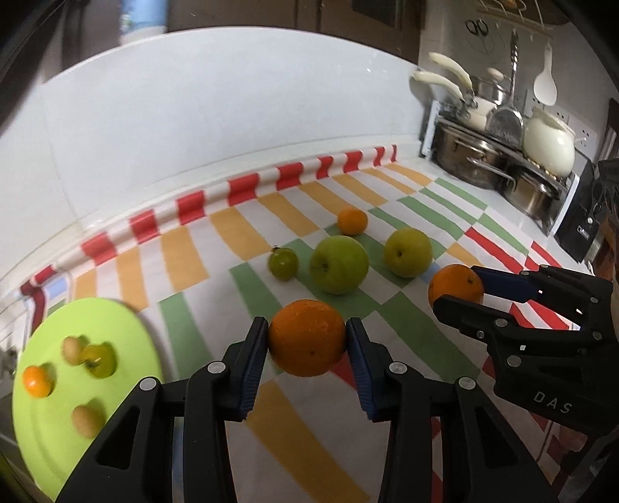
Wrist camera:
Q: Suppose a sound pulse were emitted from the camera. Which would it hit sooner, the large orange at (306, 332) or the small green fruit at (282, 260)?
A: The large orange
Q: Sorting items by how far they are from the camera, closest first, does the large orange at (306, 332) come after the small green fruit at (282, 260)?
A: No
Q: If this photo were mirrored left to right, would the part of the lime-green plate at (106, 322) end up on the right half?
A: Yes
